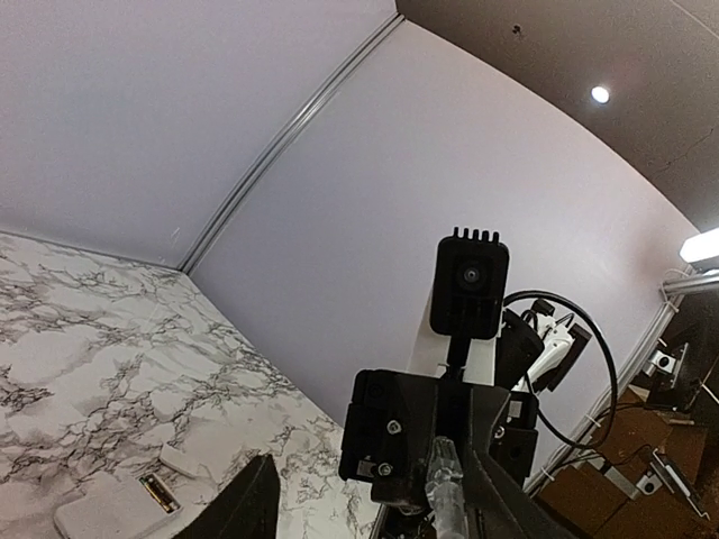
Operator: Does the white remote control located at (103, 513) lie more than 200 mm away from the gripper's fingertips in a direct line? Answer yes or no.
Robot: Yes.
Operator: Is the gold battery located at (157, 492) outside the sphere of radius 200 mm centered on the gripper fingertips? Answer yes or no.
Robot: Yes.
